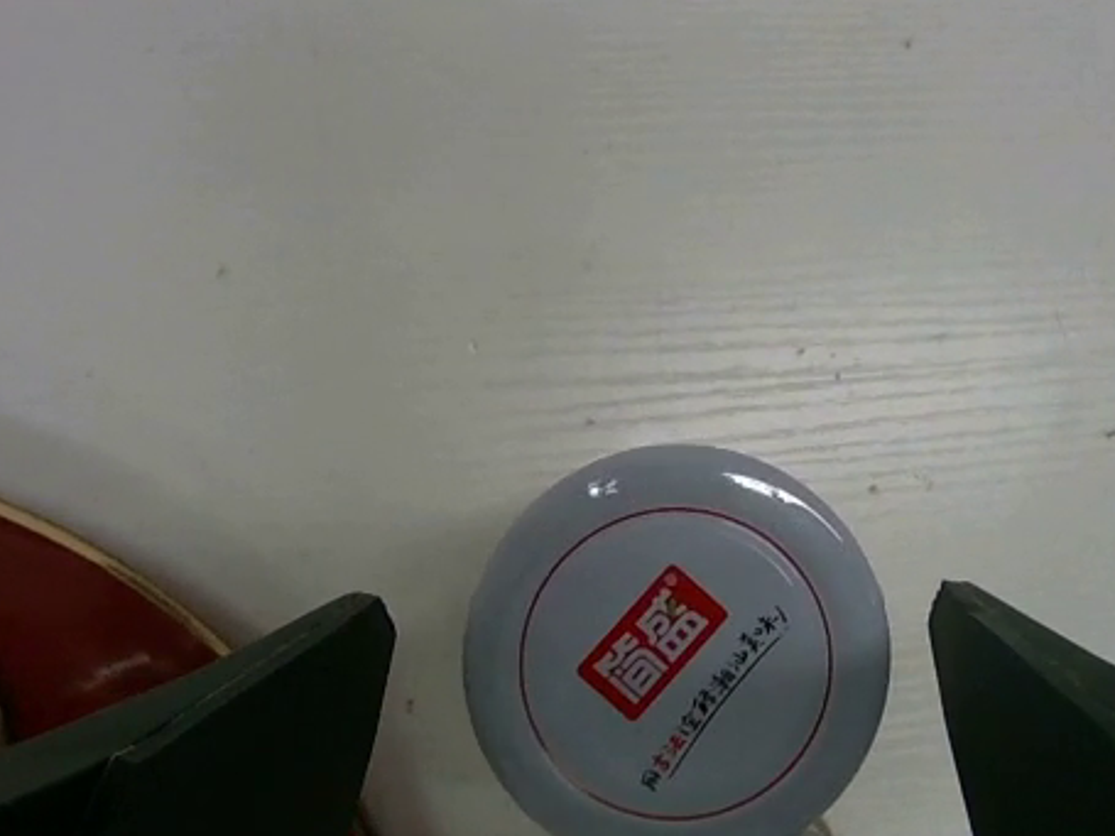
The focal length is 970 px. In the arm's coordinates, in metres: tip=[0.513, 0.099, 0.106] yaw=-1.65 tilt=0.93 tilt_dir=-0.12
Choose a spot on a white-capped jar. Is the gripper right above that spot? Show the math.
White-capped jar: pixel (677, 636)
Spot straight below the gripper: (658, 611)
Offset right in the image ≈ 0.003 m
Offset up in the image ≈ -0.003 m
Image right, in the arm's axes = (cos(yaw), sin(yaw)) = (cos(-1.65), sin(-1.65)) = (-0.079, -0.997)
Image up, in the arm's axes = (-sin(yaw), cos(yaw)) = (0.997, -0.079)
Move = offset right · image right + offset up · image up = 0.003 · (-0.079, -0.997) + (-0.003) · (0.997, -0.079) = (-0.003, -0.003) m
Goal = tip + move = (0.513, 0.099) + (-0.003, -0.003) = (0.510, 0.096) m
Distance to move = √((-0.003)² + (-0.003)²) = 0.004 m
Lined up (within 0.02 m)? 0.004 < 0.02, so yes
